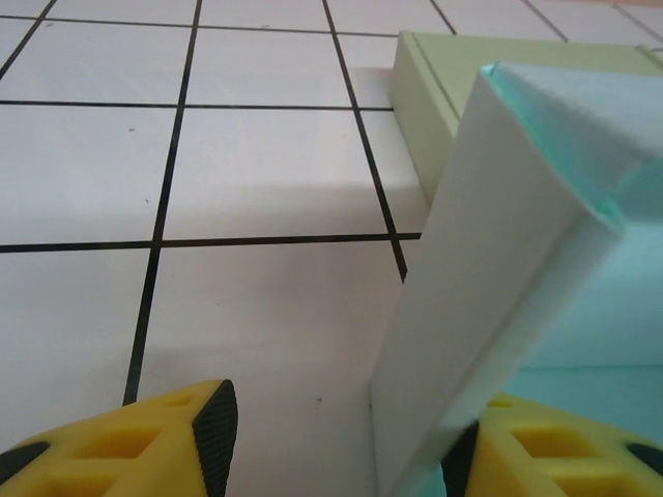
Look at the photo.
How far back from the lens is the olive-green flat box at (x=435, y=88)?
Options: 188 millimeters | 47 millimeters | 23 millimeters | 94 millimeters

188 millimeters

Looking at this photo, what's the depth of pixel (x=19, y=240)?
Options: 159 millimeters | 73 millimeters | 15 millimeters | 33 millimeters

159 millimeters

I'd like the distance from the camera to pixel (x=195, y=106).
Options: 125 millimeters | 228 millimeters | 68 millimeters

228 millimeters

Where along the depth axis is pixel (x=17, y=165), counting from the camera?
Options: 185 millimeters | 67 millimeters | 307 millimeters | 112 millimeters

185 millimeters

Distance of pixel (x=285, y=181) from camera < 100 millimeters?
Options: Yes | No

No

